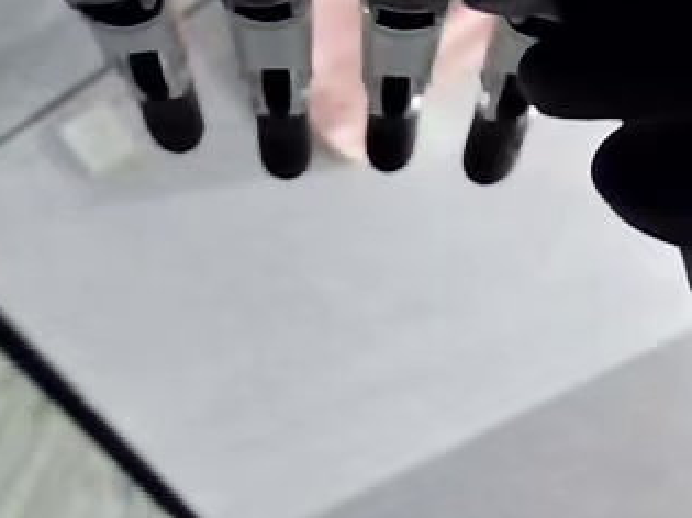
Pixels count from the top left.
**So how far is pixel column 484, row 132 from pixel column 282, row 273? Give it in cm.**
92.7

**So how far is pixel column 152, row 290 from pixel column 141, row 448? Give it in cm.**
32.9

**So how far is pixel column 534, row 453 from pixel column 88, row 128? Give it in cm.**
89.9

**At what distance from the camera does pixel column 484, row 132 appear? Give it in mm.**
196

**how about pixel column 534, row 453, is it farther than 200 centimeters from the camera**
No.

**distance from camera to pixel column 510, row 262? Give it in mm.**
1144

